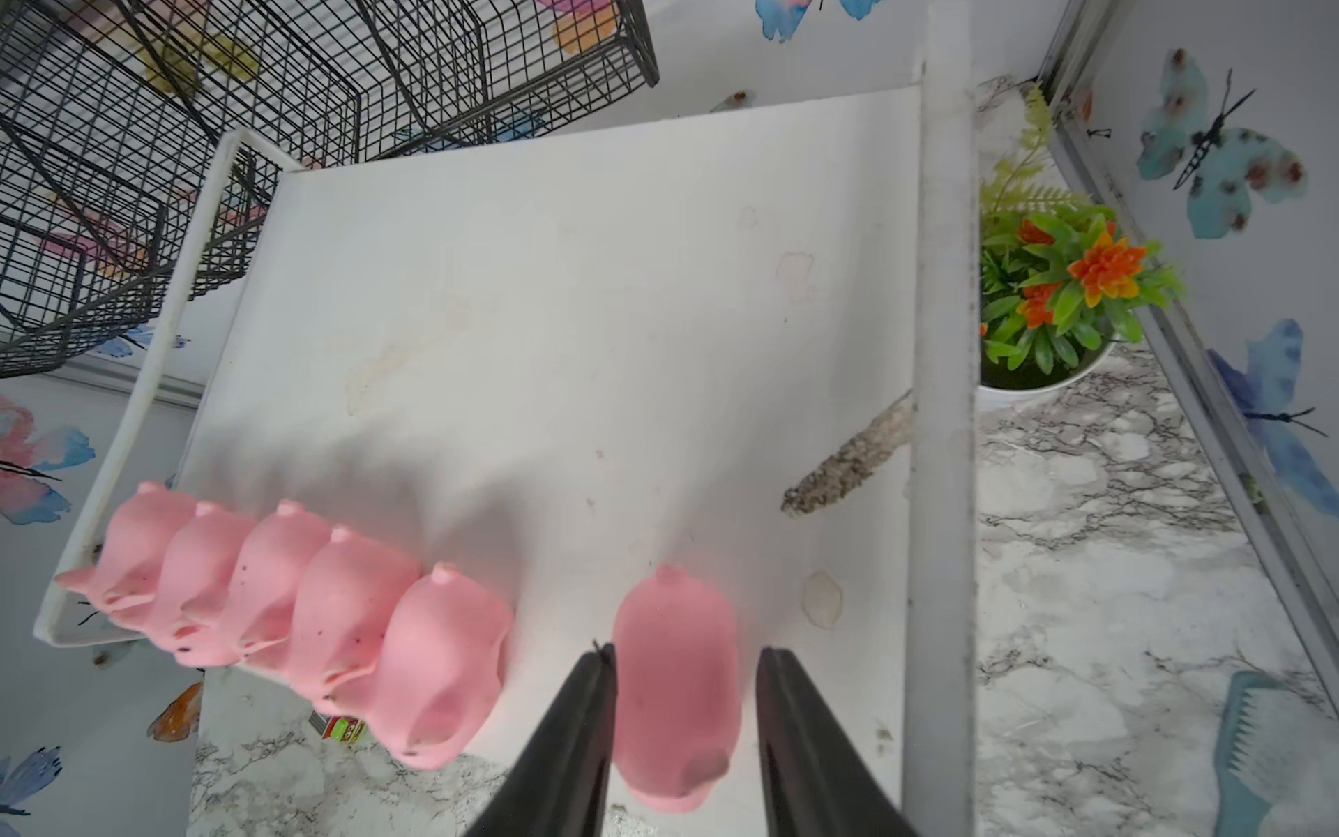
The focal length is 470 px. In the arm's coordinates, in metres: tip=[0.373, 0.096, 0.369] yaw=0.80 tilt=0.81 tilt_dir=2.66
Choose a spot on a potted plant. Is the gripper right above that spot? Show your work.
Potted plant: pixel (1050, 288)
Where the gripper would land: (676, 682)
Error right in the image ≈ 0.170 m
Error up in the image ≈ 0.169 m
Image right, in the arm's axes = (cos(yaw), sin(yaw)) = (cos(0.80), sin(0.80)) = (0.697, 0.717)
Image up, in the arm's axes = (-sin(yaw), cos(yaw)) = (-0.717, 0.697)
Move = error right × image right + error up × image up = 0.170 × (0.697, 0.717) + 0.169 × (-0.717, 0.697) = (-0.003, 0.240) m
Target = tip + move = (0.373, 0.096) + (-0.003, 0.240) = (0.370, 0.336) m
Length of the move = √((-0.003)² + 0.240²) = 0.240 m
Lined up (within 0.02 m)? 0.240 ≥ 0.02, so no
